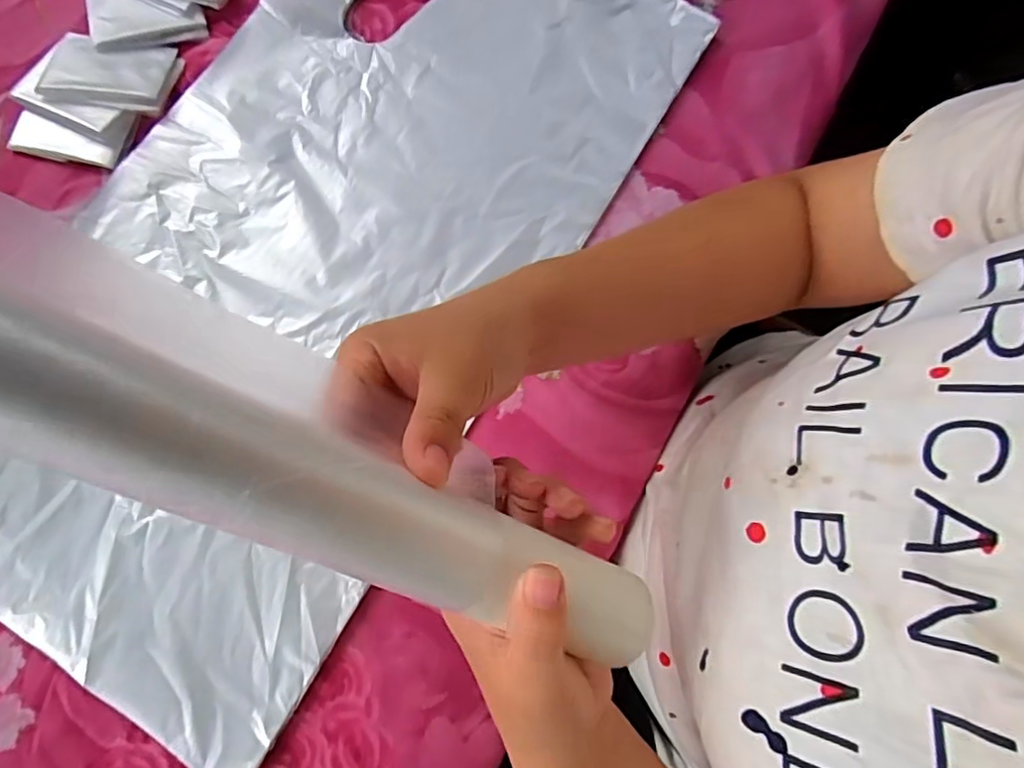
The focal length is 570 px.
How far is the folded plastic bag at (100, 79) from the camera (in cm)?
42.4
